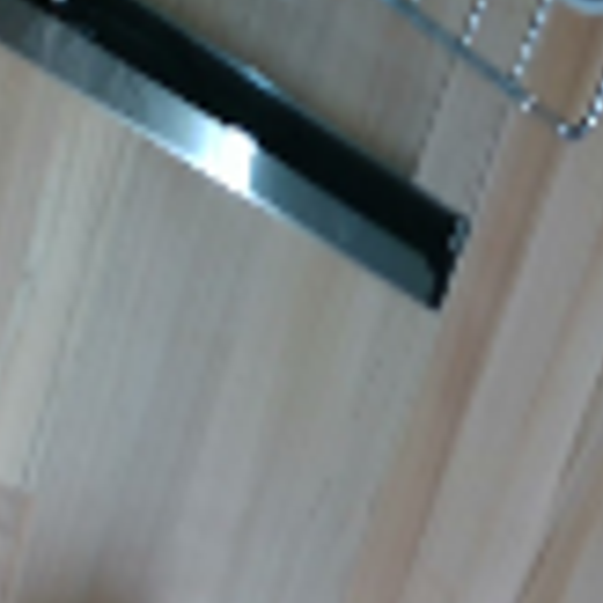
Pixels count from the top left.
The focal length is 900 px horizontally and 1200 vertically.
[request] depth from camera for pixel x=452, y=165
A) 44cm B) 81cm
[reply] A)
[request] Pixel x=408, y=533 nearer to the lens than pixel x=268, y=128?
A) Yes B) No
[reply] B)
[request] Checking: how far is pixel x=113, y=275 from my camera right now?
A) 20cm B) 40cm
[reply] B)
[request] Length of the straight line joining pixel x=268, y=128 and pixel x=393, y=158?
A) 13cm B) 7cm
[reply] B)
